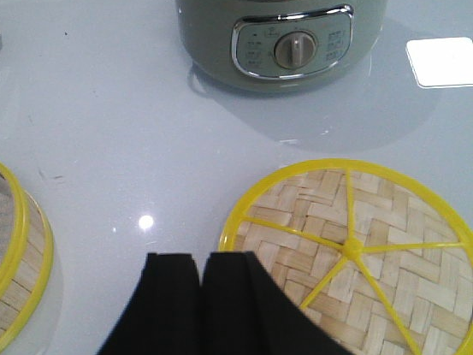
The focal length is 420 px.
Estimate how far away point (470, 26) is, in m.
0.532
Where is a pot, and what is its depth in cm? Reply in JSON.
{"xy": [261, 32], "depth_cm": 40.9}
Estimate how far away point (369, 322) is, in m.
0.318
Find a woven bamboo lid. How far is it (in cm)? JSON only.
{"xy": [369, 252], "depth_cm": 34.1}
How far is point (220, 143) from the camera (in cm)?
47.4
